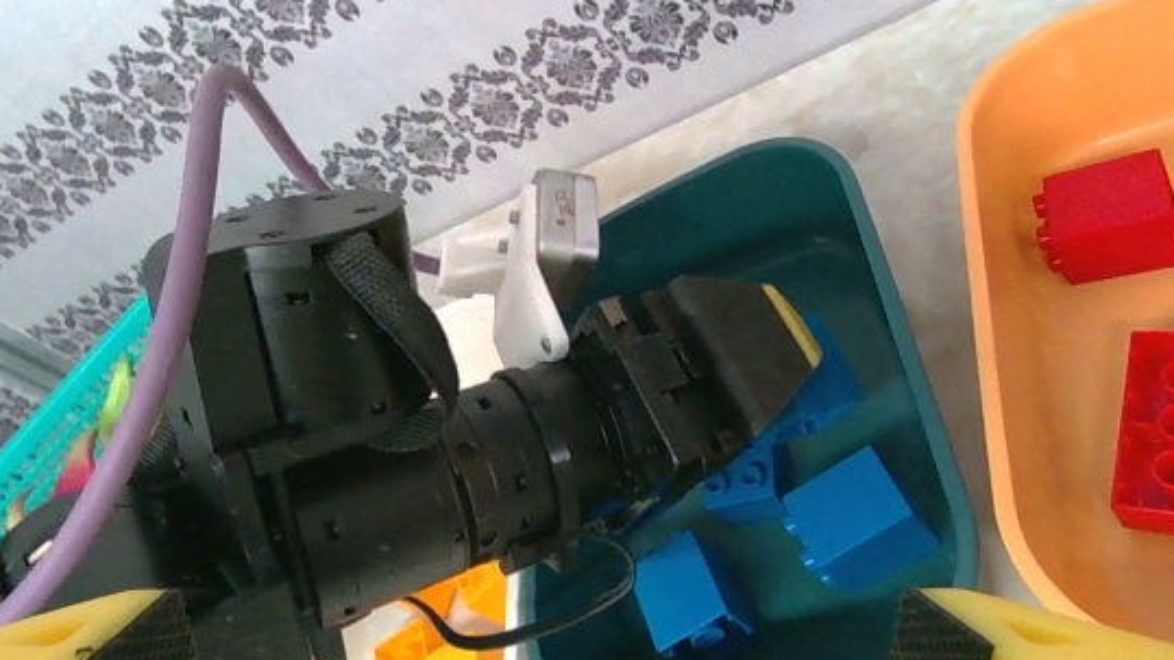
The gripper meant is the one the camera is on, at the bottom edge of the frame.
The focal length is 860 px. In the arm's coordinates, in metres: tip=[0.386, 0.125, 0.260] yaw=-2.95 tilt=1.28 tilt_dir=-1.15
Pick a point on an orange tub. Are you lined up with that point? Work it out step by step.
Orange tub: pixel (998, 345)
Where the gripper would land if lowered straight down: below the image
Gap right in the image ≈ 0.048 m
Gap up in the image ≈ 0.141 m
Image right, in the arm's axes = (cos(yaw), sin(yaw)) = (cos(-2.95), sin(-2.95)) = (-0.982, -0.190)
Image up, in the arm's axes = (-sin(yaw), cos(yaw)) = (0.190, -0.982)
Move = gap right × image right + gap up × image up = 0.048 × (-0.982, -0.190) + 0.141 × (0.190, -0.982) = (-0.020, -0.148) m
Goal = tip + move = (0.386, 0.125) + (-0.020, -0.148) = (0.366, -0.023) m
Length of the move = √((-0.020)² + (-0.148)²) = 0.149 m
Lined up (within 0.02 m)? 0.149 ≥ 0.02, so no
